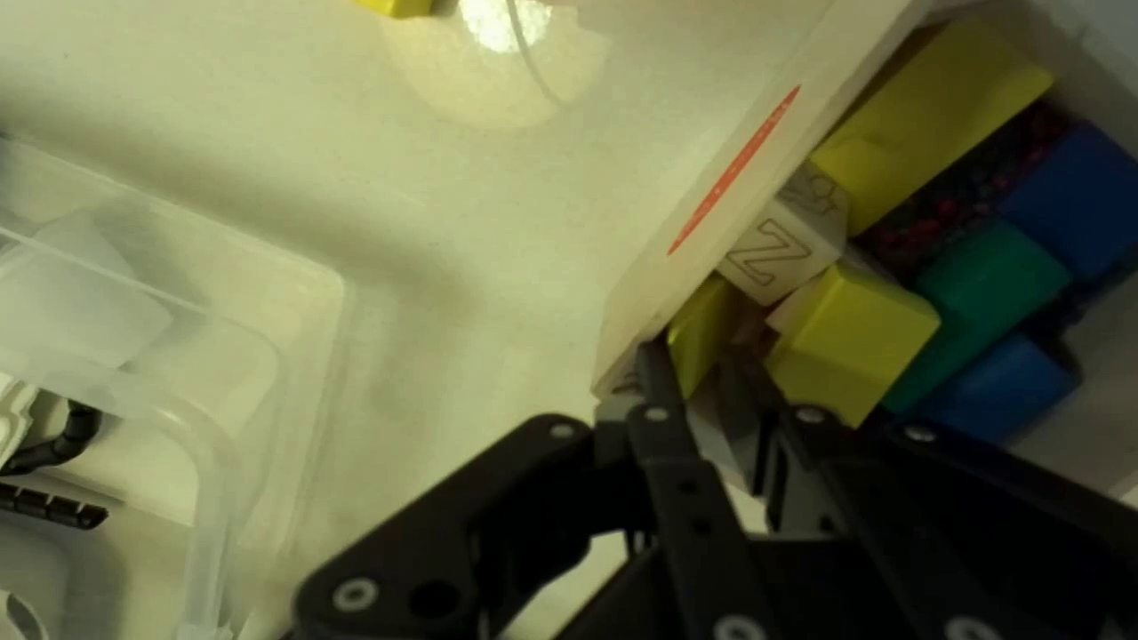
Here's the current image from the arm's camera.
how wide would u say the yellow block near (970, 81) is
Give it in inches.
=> 1.1in, roughly.
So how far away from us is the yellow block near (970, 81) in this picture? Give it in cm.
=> That's 16.5cm.
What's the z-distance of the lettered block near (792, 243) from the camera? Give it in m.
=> About 0.169m from the camera.
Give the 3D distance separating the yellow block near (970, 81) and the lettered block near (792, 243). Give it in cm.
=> It's about 5.9cm.
